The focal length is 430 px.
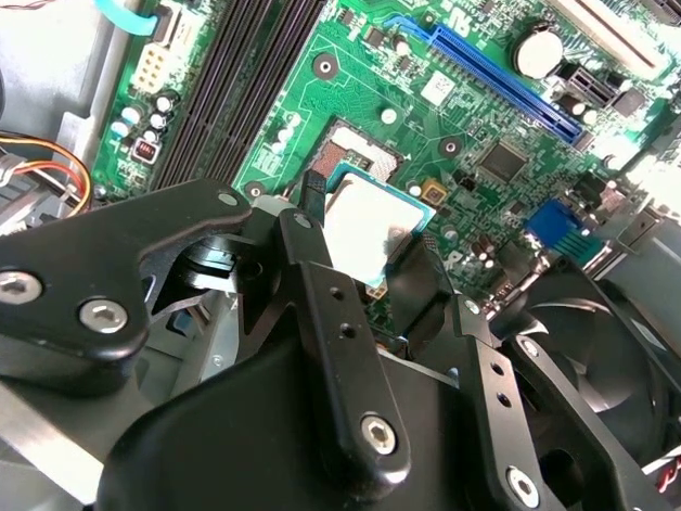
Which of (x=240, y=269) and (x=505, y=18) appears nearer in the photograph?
(x=240, y=269)

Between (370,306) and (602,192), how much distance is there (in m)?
0.145

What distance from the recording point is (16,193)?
0.234 metres

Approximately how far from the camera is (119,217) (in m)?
0.082

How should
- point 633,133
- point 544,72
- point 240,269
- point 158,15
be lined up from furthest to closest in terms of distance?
point 633,133
point 544,72
point 158,15
point 240,269

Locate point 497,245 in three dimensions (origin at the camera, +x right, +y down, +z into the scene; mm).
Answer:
(93, -6, 254)

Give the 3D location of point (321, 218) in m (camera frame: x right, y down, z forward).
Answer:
(-0.005, -0.011, 0.123)

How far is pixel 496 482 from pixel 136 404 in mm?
57

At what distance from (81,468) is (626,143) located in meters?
0.262

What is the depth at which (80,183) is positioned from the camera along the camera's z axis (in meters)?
0.213

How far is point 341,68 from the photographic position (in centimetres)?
20.0

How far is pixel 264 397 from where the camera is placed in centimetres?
6.7

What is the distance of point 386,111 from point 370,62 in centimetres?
2.4

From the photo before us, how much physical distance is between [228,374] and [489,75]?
0.182 m

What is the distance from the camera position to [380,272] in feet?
0.517

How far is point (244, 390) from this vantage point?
0.217 feet

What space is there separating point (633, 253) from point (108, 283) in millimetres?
224

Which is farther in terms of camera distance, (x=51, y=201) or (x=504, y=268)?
(x=504, y=268)

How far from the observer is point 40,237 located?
0.223 ft

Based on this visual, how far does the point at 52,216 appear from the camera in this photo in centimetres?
20.7

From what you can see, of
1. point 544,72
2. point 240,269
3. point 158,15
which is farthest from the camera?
point 544,72

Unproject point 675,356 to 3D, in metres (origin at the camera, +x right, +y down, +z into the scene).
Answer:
(0.126, 0.038, 0.161)
